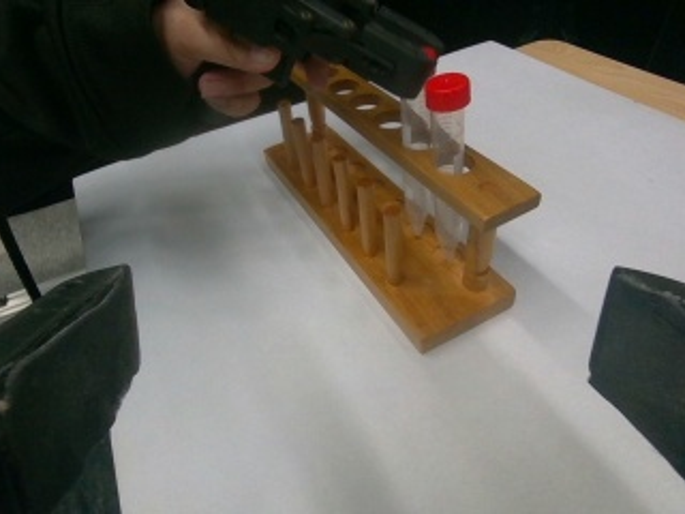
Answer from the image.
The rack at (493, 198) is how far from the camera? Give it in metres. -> Around 0.231 m.
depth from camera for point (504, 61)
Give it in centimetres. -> I'd say 53.1 cm.
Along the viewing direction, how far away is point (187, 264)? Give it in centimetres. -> 34.0 cm from the camera.
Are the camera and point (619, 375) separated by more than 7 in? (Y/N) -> N
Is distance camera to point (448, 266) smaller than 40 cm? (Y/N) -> Y
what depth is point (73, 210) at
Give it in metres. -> Roughly 1.492 m.
